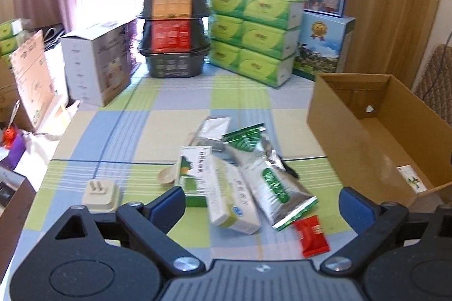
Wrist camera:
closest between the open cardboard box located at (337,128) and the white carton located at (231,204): the white carton
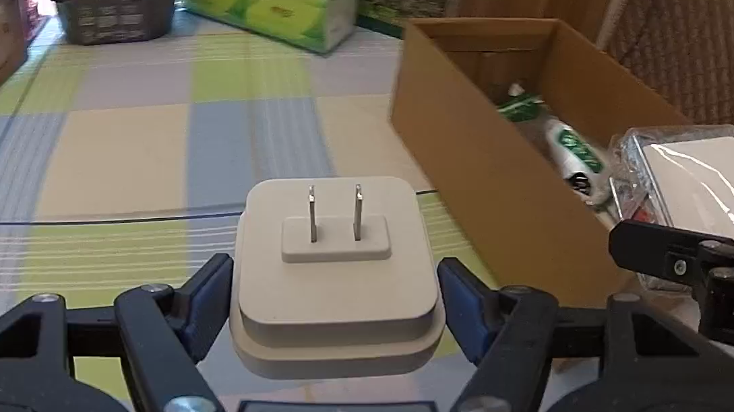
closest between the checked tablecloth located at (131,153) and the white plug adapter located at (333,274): the white plug adapter
